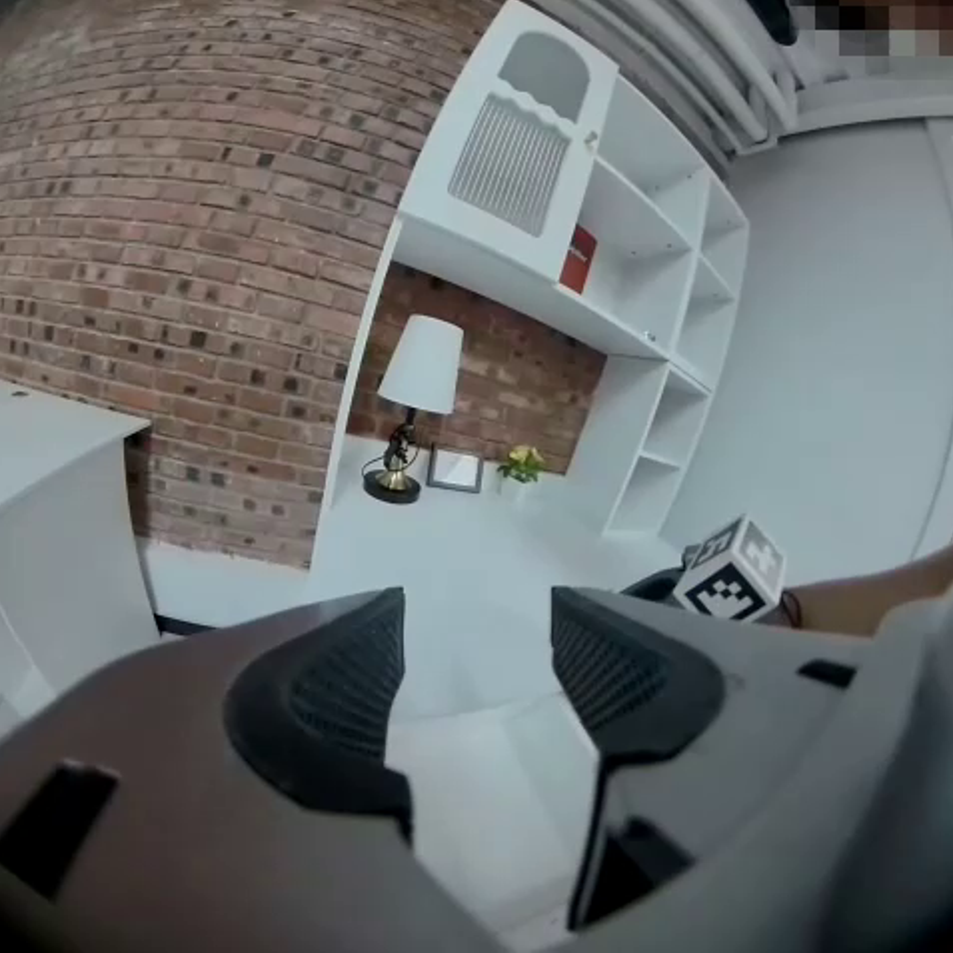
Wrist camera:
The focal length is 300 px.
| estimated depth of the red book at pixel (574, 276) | 716 mm |
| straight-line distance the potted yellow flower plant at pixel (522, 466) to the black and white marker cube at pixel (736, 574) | 640 mm |
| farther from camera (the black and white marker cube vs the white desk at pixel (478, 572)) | The white desk |
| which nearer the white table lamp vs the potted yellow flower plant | The white table lamp |
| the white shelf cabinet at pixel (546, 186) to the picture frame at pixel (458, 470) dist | 672 mm |
